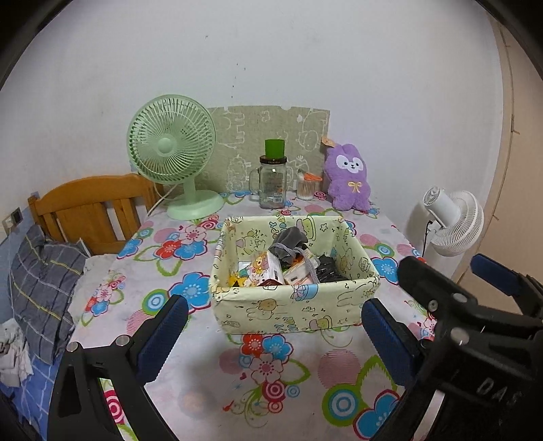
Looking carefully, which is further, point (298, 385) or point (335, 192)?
point (335, 192)

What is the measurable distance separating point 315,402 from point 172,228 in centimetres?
48.0

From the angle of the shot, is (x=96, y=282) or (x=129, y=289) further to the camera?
(x=96, y=282)

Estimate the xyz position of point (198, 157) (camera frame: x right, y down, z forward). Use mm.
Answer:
(-168, -179, 422)

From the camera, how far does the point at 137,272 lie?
34.8 cm

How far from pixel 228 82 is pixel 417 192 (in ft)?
2.717

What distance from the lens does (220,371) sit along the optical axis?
0.214 m

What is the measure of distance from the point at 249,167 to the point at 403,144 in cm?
57.7

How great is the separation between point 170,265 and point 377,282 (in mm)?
358

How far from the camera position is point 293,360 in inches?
9.12

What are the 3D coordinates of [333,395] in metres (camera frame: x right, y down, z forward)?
(0.071, 0.187, 0.188)

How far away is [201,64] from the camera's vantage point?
0.439 meters

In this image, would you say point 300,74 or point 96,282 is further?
point 300,74

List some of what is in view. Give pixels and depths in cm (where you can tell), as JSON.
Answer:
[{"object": "grey sock", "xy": [288, 242], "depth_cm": 29.0}, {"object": "wooden chair", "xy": [92, 206]}, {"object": "green desk fan", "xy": [173, 152], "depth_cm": 38.3}, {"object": "small cup", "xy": [307, 186], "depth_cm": 61.0}, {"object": "pale yellow fabric basket", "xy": [292, 305], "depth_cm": 22.2}, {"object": "purple plush rabbit", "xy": [350, 177], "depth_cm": 55.7}]

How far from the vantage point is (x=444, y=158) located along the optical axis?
0.638m

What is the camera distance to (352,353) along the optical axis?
0.235 meters

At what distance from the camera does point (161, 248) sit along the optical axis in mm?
419

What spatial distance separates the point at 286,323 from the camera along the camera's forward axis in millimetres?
244
